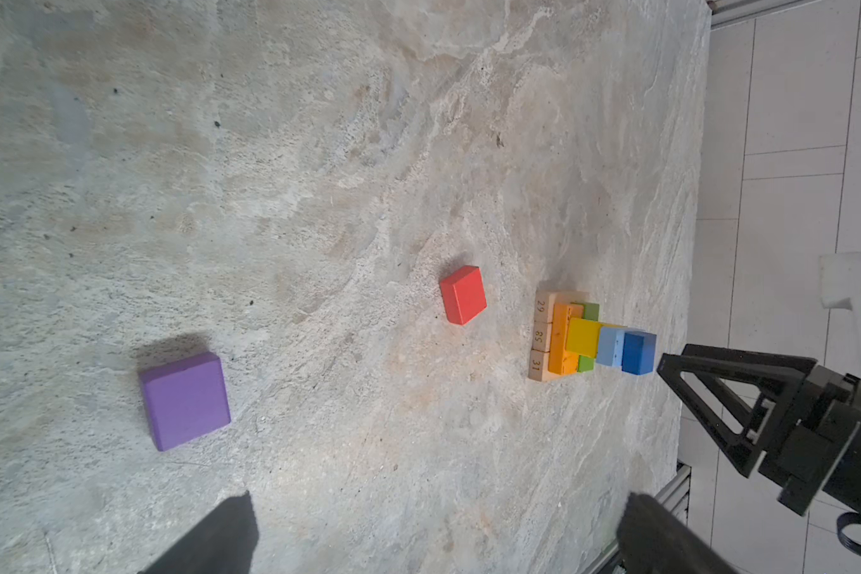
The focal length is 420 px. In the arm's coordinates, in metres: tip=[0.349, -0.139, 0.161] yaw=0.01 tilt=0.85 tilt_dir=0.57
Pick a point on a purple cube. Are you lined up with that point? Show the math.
Purple cube: pixel (183, 387)
Spot straight below the gripper: (222, 382)
Offset right in the image: about -0.015 m
Offset up in the image: about 0.002 m
Image right, in the arm's axes = (cos(yaw), sin(yaw)) = (cos(0.01), sin(0.01)) = (1.000, 0.010)
Image up, in the arm's axes = (-sin(yaw), cos(yaw)) = (-0.010, 1.000)
Move = offset right * image right + offset up * image up = -0.015 * (1.000, 0.010) + 0.002 * (-0.010, 1.000) = (-0.015, 0.002) m
Goal = tip + move = (0.349, -0.139) + (-0.015, 0.002) = (0.334, -0.137) m
Length of the move = sqrt((-0.015)^2 + 0.002^2) = 0.015 m
Lined up (within 0.02 m)? 0.015 < 0.02, so yes
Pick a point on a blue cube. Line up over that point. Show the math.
Blue cube: pixel (639, 342)
Spot straight below the gripper: (222, 382)
Offset right in the image: about 0.290 m
Offset up in the image: about -0.015 m (measured parallel to the ground, though from here the point appears above the landing spot)
Image right, in the arm's axes = (cos(yaw), sin(yaw)) = (cos(0.01), sin(0.01)) = (1.000, 0.010)
Image up, in the arm's axes = (-sin(yaw), cos(yaw)) = (-0.010, 1.000)
Move = offset right * image right + offset up * image up = 0.290 * (1.000, 0.010) + (-0.015) * (-0.010, 1.000) = (0.290, -0.012) m
Goal = tip + move = (0.349, -0.139) + (0.290, -0.012) = (0.639, -0.151) m
Length of the move = sqrt(0.290^2 + (-0.012)^2) = 0.290 m
Lined up to begin with (within 0.02 m)? 0.290 >= 0.02, so no
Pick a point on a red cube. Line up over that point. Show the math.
Red cube: pixel (462, 287)
Spot straight below the gripper: (222, 382)
Offset right in the image: about 0.156 m
Offset up in the image: about 0.030 m
Image right, in the arm's axes = (cos(yaw), sin(yaw)) = (cos(0.01), sin(0.01)) = (1.000, 0.010)
Image up, in the arm's axes = (-sin(yaw), cos(yaw)) = (-0.010, 1.000)
Move = offset right * image right + offset up * image up = 0.156 * (1.000, 0.010) + 0.030 * (-0.010, 1.000) = (0.156, 0.032) m
Goal = tip + move = (0.349, -0.139) + (0.156, 0.032) = (0.505, -0.107) m
Length of the move = sqrt(0.156^2 + 0.032^2) = 0.159 m
Lined up to begin with (within 0.02 m)? 0.159 >= 0.02, so no
